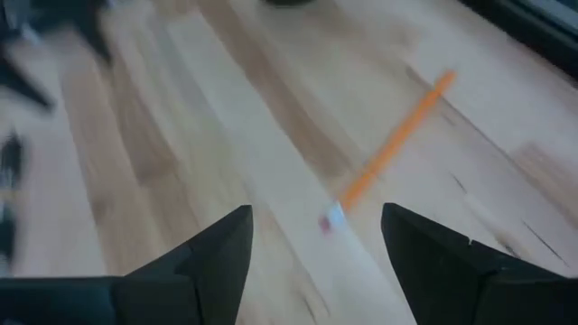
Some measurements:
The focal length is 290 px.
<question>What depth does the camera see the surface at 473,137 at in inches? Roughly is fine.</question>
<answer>Roughly 9 inches from the viewpoint.</answer>
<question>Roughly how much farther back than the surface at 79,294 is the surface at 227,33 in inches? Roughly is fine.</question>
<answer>Estimated 11 inches.</answer>
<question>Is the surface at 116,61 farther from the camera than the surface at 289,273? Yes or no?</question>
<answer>yes</answer>
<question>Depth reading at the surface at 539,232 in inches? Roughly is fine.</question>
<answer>Around 8 inches.</answer>
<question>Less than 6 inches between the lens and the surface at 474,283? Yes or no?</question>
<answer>yes</answer>
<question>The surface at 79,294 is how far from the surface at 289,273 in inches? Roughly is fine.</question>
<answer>Straight line: 7 inches.</answer>
